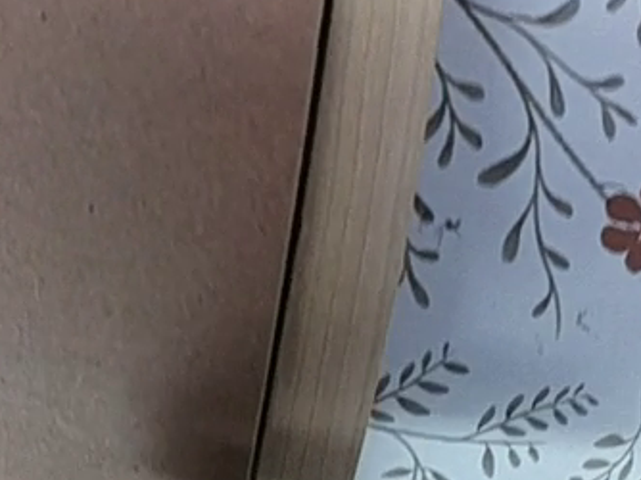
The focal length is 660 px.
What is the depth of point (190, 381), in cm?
12.4
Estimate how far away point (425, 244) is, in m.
0.128
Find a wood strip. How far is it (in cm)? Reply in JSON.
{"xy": [375, 87], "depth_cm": 10.8}
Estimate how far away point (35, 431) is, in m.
0.132
